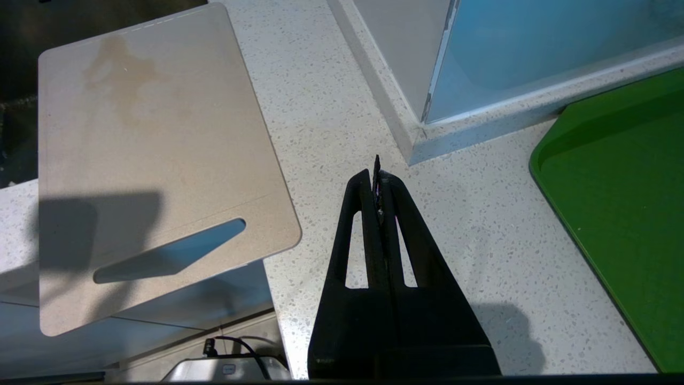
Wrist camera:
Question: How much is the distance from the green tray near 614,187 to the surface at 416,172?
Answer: approx 20.1 cm

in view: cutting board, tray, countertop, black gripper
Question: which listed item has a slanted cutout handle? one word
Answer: board

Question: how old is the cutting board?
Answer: can't tell from the photo

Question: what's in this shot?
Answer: A black gripper over a speckled white countertop, with a beige cutting board overhanging the edge on the left and part of a green tray on the right.

